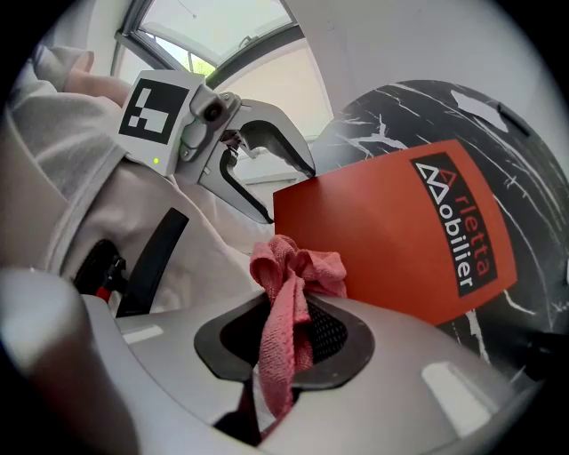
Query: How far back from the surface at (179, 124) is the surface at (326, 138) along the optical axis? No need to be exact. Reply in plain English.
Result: By about 124 mm.
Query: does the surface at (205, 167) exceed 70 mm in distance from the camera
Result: yes
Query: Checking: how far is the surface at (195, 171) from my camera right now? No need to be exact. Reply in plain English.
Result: The camera is 119 mm from the surface at (195, 171).
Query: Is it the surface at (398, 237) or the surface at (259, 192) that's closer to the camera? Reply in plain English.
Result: The surface at (398, 237) is in front.
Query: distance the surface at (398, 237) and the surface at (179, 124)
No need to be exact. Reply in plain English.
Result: Estimated: 209 mm.
